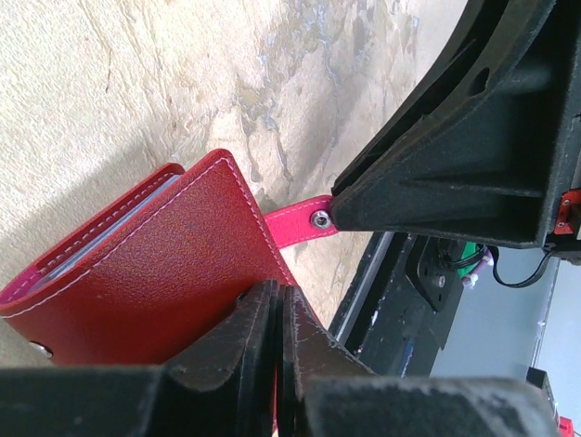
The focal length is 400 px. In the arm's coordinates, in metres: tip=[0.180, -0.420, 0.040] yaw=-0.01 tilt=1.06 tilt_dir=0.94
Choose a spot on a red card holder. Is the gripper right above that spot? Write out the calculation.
Red card holder: pixel (152, 287)
Going straight down, the gripper lands at: (224, 279)
Offset right in the image ≈ -0.047 m
Offset up in the image ≈ 0.007 m
Image right, in the arm's axes = (cos(yaw), sin(yaw)) = (cos(-0.01), sin(-0.01)) = (1.000, -0.010)
Image up, in the arm's axes = (-sin(yaw), cos(yaw)) = (0.010, 1.000)
Move = offset right × image right + offset up × image up = -0.047 × (1.000, -0.010) + 0.007 × (0.010, 1.000) = (-0.047, 0.007) m
Target = tip + move = (0.180, -0.420) + (-0.047, 0.007) = (0.133, -0.413) m
Length of the move = √((-0.047)² + 0.007²) = 0.048 m
Lined up (within 0.02 m)? 0.048 ≥ 0.02, so no
